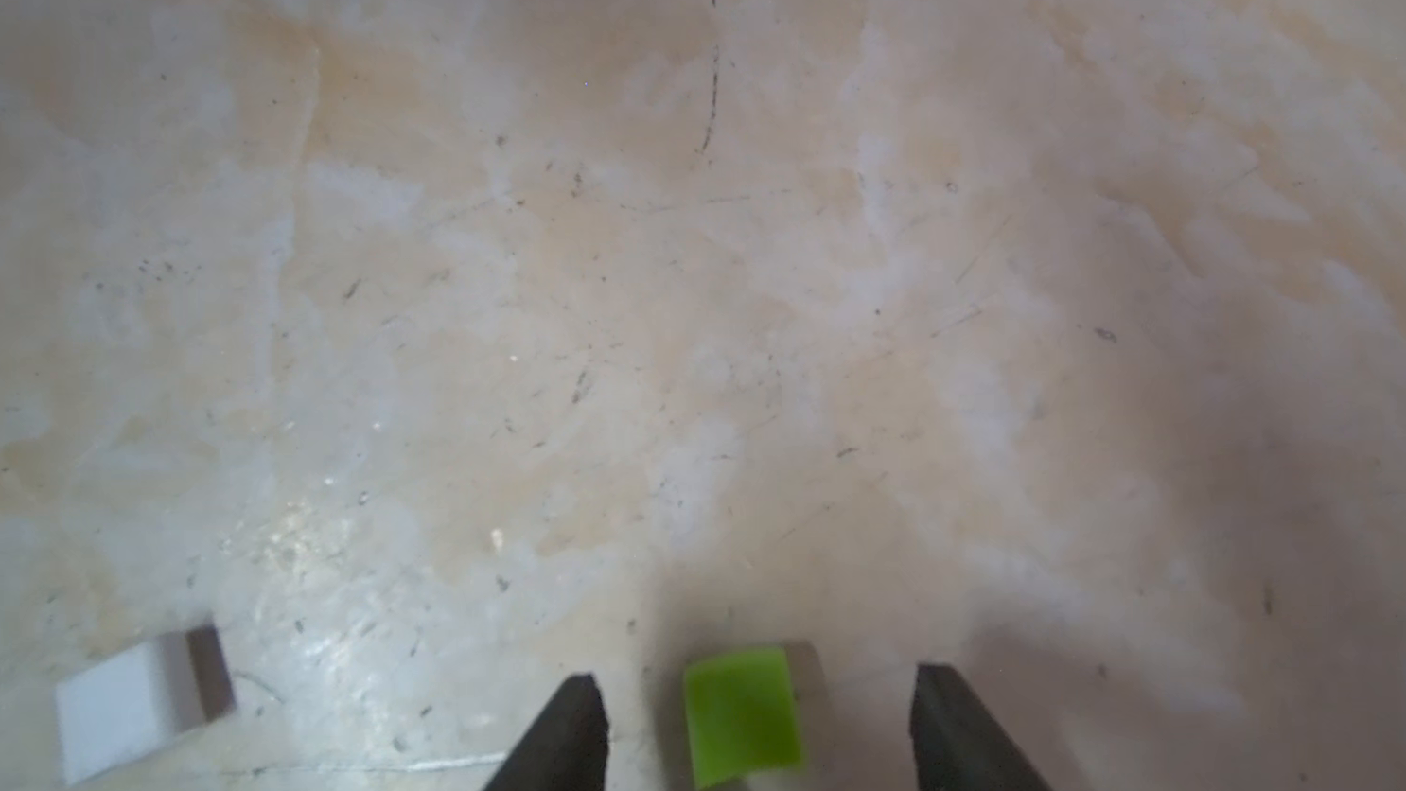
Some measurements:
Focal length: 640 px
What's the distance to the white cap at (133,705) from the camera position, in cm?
About 10.5 cm.

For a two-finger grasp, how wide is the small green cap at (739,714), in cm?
About 1.9 cm.

